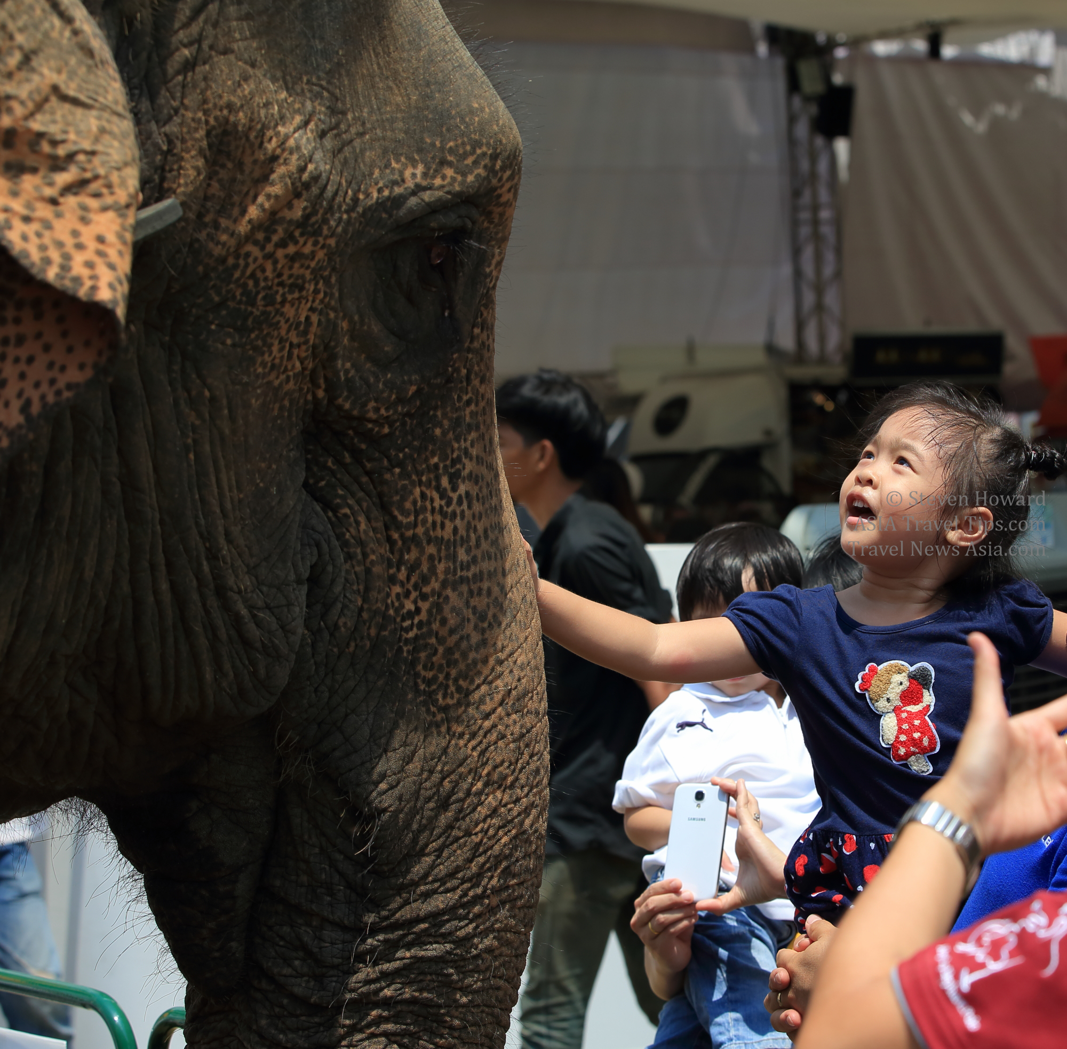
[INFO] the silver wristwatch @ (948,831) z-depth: 5 ft
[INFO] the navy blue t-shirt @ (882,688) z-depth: 6 ft
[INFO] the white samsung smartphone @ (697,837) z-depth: 7 ft
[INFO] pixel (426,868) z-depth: 5 ft
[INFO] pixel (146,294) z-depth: 5 ft
